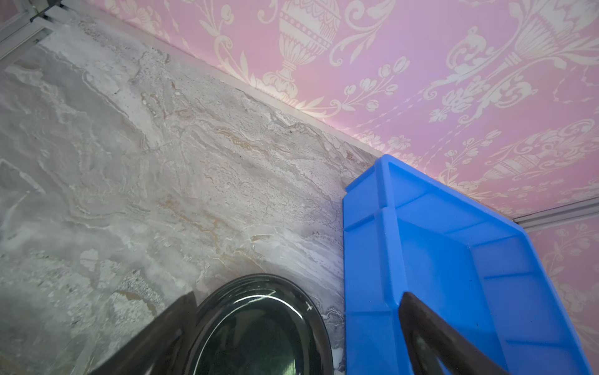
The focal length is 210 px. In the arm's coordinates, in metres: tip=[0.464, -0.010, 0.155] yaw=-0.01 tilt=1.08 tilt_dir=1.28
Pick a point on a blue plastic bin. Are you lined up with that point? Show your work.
Blue plastic bin: at (427, 244)
Where the gripper would land if it went straight down: (228, 313)
Gap right in the image ≈ 0.341 m
Gap up in the image ≈ 0.104 m
Image right, in the arm's axes = (cos(yaw), sin(yaw)) = (cos(-0.01), sin(-0.01)) = (1.000, -0.010)
Image up, in the arm's axes = (-sin(yaw), cos(yaw)) = (0.010, 1.000)
Move = gap right * image right + gap up * image up = 0.341 * (1.000, -0.010) + 0.104 * (0.010, 1.000) = (0.342, 0.101) m
Goal = tip + move = (0.464, -0.010) + (0.342, 0.101) = (0.806, 0.091) m
Distance to move = sqrt(0.342^2 + 0.101^2) = 0.357 m
Lined up (within 0.02 m)? 0.357 >= 0.02, so no
